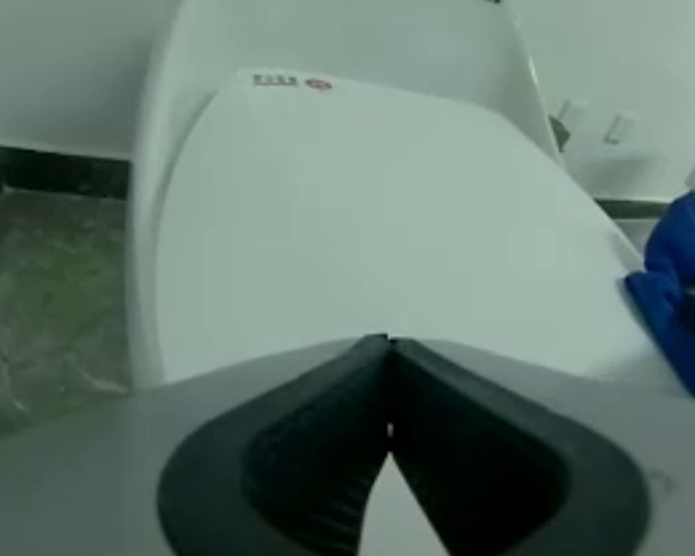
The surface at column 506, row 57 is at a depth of 39.0 cm.
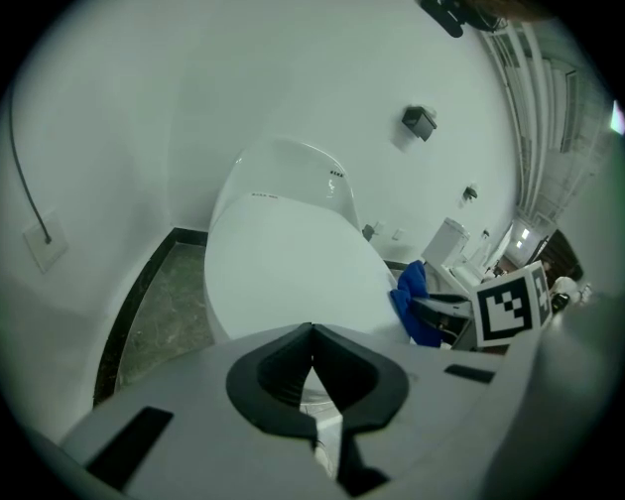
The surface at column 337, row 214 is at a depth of 46.4 cm.
